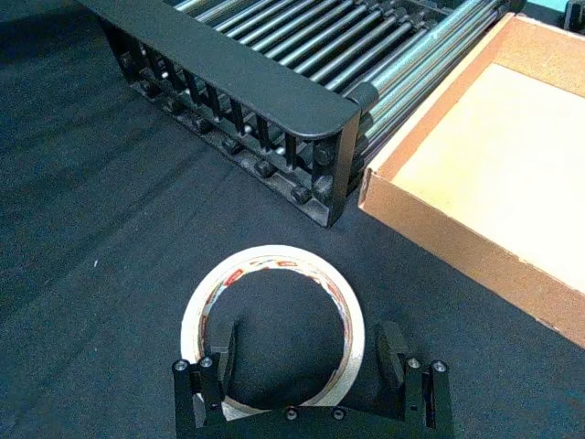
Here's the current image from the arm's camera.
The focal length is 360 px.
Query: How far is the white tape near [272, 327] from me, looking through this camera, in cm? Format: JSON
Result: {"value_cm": 19.0}
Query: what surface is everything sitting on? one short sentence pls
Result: Everything is on a dark, cloth-like surface.
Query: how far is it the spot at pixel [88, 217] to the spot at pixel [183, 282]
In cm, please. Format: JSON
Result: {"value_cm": 8.4}
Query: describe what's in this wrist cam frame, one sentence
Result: A gripper is positioned around a pale roll of tape on a dark surface, with a black rack of metal rods and an open cardboard box behind it.
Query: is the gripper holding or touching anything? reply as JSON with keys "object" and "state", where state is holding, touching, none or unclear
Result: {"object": "roll of tape", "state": "unclear"}
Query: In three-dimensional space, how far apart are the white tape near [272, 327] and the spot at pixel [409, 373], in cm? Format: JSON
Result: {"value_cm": 7.2}
